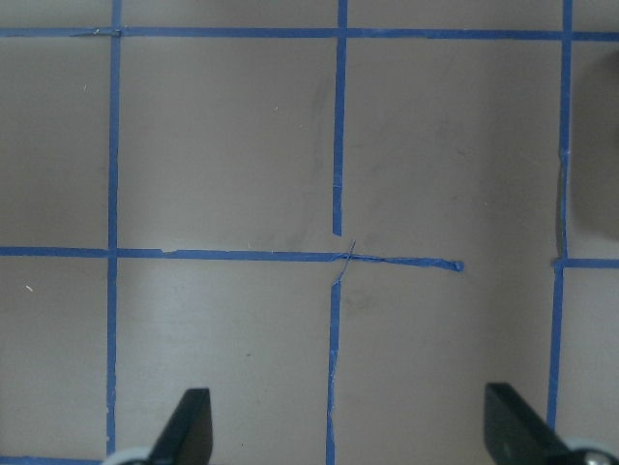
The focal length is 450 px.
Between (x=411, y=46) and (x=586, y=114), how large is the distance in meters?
0.198

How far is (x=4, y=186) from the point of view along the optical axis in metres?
0.491

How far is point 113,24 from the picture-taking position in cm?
48.0

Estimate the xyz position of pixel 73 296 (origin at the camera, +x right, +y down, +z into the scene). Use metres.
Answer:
(-0.263, 0.069, 0.496)

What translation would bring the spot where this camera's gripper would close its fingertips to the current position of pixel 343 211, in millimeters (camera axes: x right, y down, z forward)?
(23, -82, 323)

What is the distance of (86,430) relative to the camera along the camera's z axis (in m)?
0.502

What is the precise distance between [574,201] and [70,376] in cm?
58.2

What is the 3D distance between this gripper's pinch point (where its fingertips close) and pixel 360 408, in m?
0.362

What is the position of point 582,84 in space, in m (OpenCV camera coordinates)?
(0.286, -0.157, 0.470)

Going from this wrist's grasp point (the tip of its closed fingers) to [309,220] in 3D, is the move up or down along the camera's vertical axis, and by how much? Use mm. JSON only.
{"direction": "up", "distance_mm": 73}

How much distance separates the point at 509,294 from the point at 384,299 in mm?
134

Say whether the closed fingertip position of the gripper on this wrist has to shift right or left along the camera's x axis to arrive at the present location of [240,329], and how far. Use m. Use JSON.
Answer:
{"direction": "left", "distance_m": 0.089}

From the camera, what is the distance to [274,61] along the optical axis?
47.8 centimetres

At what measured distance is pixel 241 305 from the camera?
492 mm

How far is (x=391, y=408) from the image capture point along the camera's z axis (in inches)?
19.41

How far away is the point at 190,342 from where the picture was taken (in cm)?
49.5

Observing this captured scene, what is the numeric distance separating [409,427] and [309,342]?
14.5 cm

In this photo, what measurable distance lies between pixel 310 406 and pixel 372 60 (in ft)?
1.245

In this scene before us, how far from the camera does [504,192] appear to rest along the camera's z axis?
0.478 metres

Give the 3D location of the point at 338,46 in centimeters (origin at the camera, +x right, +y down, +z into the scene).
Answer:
(3.0, -19.8, 47.5)

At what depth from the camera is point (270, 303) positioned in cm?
49.1

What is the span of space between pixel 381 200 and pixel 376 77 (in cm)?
12.9
